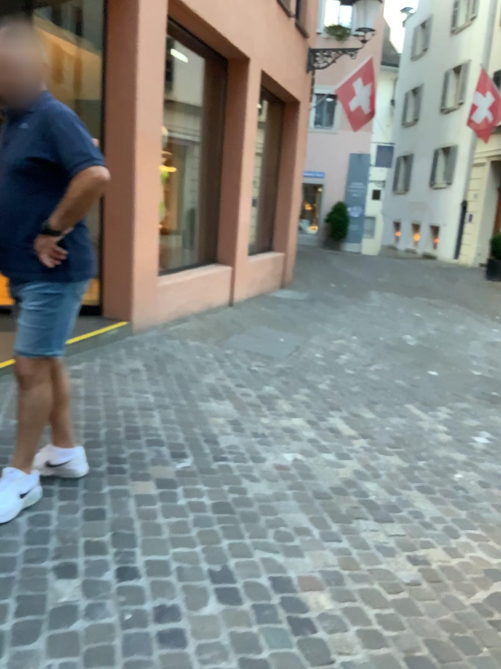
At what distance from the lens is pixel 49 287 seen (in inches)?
80.4

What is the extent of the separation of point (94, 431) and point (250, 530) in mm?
1095

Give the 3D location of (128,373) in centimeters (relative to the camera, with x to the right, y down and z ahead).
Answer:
(-85, 32, 390)

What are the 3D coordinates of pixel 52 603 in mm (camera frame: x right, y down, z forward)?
(-577, 808, 1631)

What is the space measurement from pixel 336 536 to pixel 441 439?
166 cm

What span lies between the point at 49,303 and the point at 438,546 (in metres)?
1.86

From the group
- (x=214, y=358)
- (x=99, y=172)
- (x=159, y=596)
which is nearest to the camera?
(x=159, y=596)

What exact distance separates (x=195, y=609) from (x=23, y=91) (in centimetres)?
179

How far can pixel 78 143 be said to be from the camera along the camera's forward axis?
6.44 feet

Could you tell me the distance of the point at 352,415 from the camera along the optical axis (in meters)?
3.86

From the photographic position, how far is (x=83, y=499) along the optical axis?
223cm

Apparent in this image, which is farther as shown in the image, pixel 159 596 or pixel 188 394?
pixel 188 394

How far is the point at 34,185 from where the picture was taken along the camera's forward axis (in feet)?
6.63

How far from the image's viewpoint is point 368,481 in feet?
9.38

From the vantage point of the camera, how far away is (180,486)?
244cm

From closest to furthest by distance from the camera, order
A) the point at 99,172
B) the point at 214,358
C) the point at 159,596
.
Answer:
the point at 159,596 → the point at 99,172 → the point at 214,358

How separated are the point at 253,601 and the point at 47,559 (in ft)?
2.25

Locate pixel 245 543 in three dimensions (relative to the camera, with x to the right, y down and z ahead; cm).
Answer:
(-2, 82, 210)

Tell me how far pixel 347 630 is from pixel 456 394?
10.7 feet

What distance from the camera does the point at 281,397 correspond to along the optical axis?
3963mm

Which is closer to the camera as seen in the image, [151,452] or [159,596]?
[159,596]

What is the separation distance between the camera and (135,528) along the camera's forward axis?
2072 millimetres

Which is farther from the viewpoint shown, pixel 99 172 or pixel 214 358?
pixel 214 358
